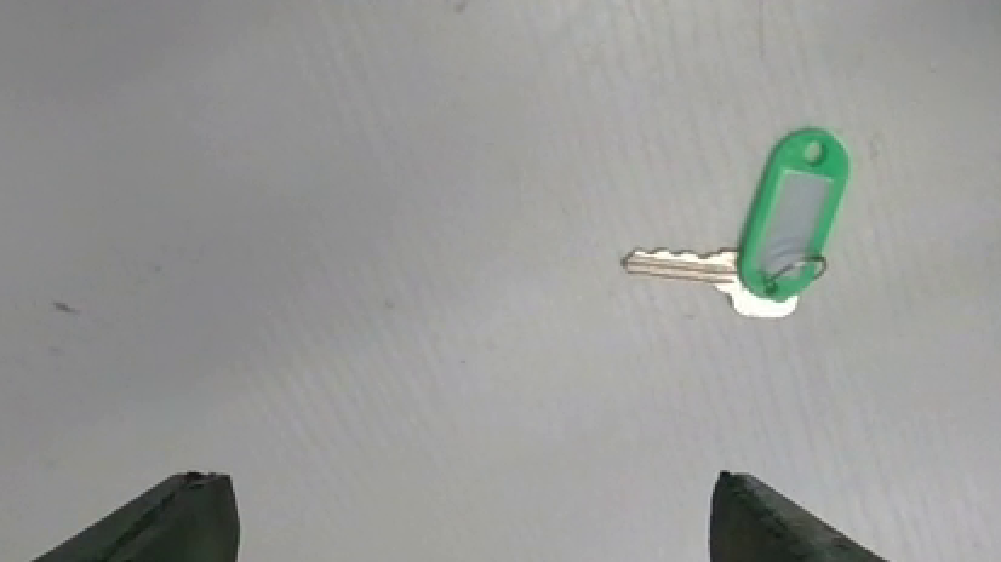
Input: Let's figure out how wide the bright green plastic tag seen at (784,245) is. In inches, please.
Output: 1.0
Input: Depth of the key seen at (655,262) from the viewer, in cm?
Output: 30.1
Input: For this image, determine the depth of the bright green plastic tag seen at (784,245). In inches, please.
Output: 11.8
